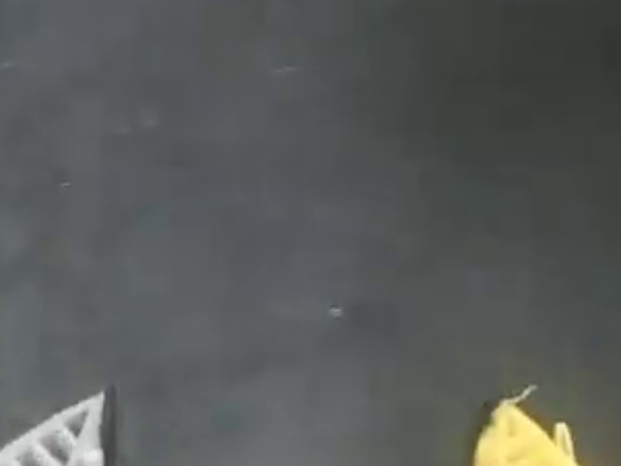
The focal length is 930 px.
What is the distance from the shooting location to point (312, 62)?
0.703 feet

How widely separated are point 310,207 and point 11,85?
0.075m

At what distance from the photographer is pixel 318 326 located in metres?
0.230

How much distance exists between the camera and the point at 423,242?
225mm

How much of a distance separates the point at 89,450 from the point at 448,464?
5.74 inches

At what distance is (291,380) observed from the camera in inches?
9.19

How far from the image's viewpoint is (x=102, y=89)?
21.4 centimetres

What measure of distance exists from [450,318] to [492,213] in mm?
28

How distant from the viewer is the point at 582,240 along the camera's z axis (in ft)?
0.742

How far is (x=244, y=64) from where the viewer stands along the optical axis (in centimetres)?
21.5

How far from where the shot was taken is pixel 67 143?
21.7 cm

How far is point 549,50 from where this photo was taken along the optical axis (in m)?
0.214

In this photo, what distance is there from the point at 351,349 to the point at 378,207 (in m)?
0.037

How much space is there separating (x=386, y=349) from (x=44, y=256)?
8.8 centimetres

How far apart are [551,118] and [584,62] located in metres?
0.013

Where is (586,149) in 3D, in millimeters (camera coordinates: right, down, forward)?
(63, -19, 221)

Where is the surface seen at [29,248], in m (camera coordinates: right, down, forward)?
(-0.068, 0.004, 0.223)

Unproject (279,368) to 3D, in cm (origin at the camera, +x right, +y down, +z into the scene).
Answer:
(-0.8, 3.4, 23.3)
